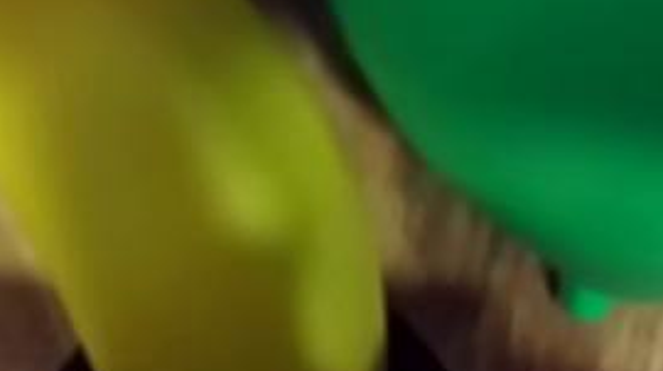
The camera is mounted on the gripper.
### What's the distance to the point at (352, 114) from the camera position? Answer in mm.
128 mm

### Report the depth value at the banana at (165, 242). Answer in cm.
8.9 cm

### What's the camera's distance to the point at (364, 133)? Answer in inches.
5.1 in

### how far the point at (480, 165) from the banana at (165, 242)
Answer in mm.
30 mm

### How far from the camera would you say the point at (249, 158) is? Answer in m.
0.088 m

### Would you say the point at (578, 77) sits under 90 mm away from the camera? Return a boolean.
true

